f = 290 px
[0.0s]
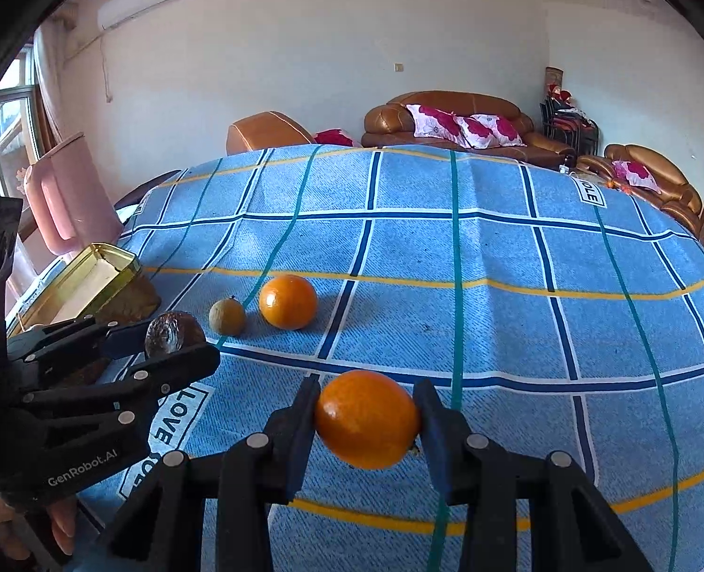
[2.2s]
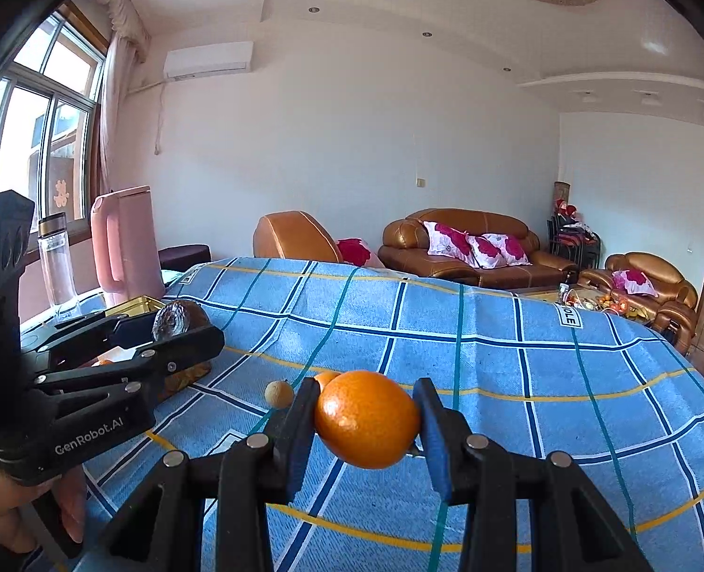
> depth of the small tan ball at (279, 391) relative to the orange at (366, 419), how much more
Approximately 142mm.
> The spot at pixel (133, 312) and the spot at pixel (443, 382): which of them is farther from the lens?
the spot at pixel (133, 312)
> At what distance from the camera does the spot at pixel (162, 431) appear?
Depth: 186mm.
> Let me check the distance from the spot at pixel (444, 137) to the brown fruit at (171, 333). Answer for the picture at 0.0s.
Roughly 2317mm in a straight line.
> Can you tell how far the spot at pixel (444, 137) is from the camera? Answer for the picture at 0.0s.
Depth: 1956mm.
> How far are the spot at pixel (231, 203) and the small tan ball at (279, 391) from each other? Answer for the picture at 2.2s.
Roughly 2449mm.
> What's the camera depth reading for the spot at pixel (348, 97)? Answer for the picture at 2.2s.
2312mm or so.
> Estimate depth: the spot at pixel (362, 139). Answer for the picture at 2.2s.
It's about 2494mm away.
